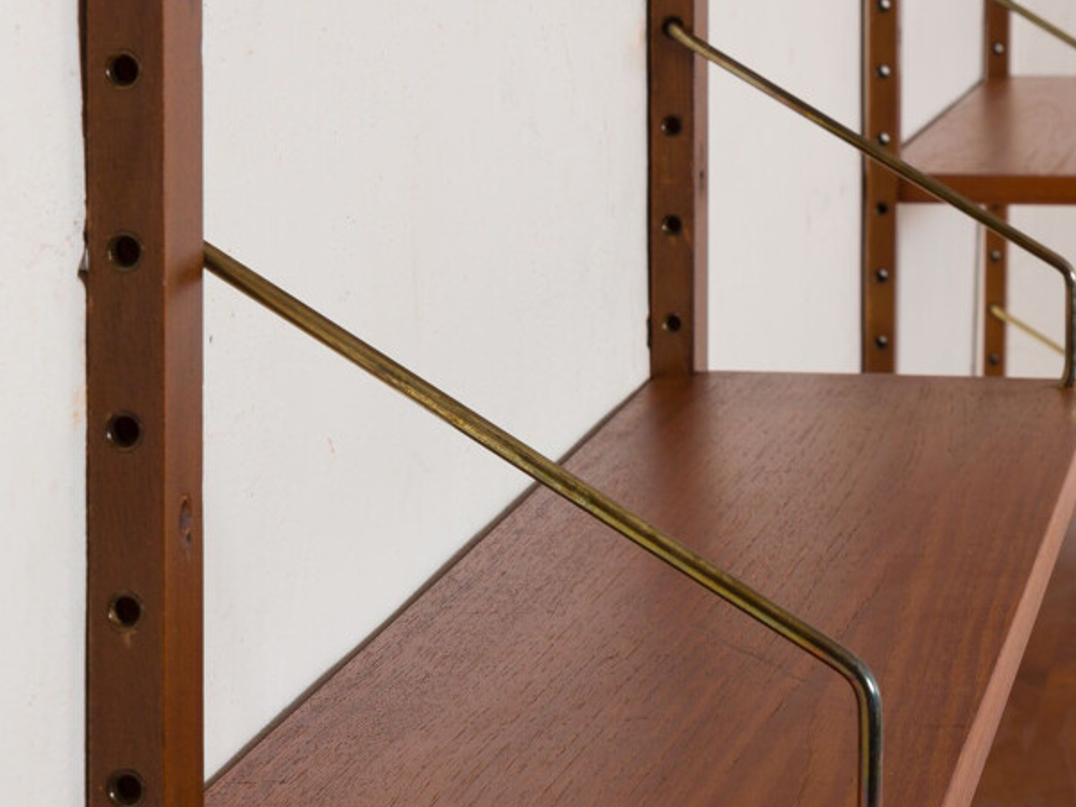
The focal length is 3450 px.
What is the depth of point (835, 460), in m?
1.470
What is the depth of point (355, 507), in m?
1.259
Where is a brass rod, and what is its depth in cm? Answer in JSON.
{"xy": [613, 518], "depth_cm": 108.9}
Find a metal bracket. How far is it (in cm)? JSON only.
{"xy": [913, 178], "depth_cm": 154.8}
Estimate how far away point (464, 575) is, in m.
1.348
